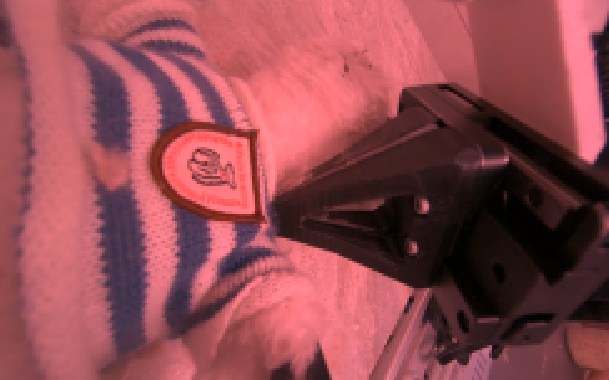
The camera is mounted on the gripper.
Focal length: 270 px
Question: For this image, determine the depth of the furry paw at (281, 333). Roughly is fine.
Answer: Roughly 79 mm.

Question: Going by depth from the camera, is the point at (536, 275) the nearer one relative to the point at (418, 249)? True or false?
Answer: True.

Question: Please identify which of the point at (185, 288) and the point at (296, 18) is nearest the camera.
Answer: The point at (185, 288).

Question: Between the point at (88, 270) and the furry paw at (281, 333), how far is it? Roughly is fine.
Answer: Roughly 53 mm.

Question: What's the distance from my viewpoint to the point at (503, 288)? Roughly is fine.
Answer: Roughly 92 mm.

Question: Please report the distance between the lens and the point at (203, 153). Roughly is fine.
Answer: Roughly 85 mm.

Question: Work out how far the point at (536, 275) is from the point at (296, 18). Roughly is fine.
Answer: Roughly 296 mm.

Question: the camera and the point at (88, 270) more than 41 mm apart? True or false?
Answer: True.

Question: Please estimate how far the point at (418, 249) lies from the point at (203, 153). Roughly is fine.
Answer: Roughly 89 mm.

